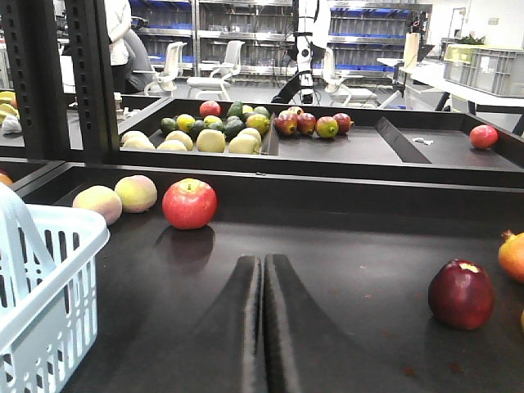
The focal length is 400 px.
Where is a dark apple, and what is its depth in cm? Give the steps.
Location: (460, 294)
Opposite edges: (447, 325), (477, 265)
Apparent size = √((477 − 447)² + (325 − 265)²) = 67 px
Real size ≈ 8.5 cm
Depth = focal length × real size / apparent size = 400 × 8.5 / 67 = 50.7 cm
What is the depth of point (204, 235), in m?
0.74
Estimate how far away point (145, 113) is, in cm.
133.9
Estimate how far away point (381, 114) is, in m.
1.58
